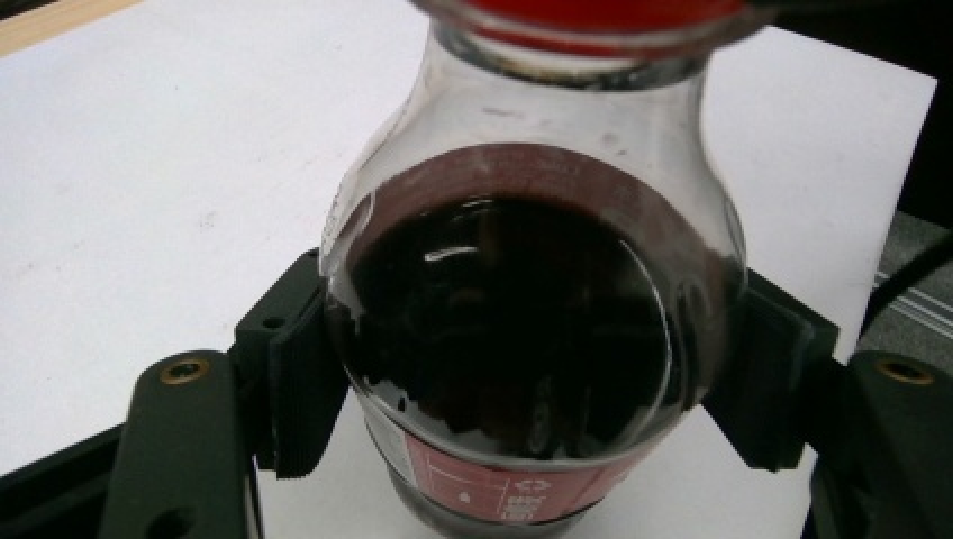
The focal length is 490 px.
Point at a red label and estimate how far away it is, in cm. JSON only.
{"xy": [488, 492], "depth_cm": 8.1}
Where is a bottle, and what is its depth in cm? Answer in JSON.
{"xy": [531, 263], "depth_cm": 6.6}
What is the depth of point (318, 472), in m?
0.176
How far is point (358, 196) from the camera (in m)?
0.080
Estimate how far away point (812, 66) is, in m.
0.346
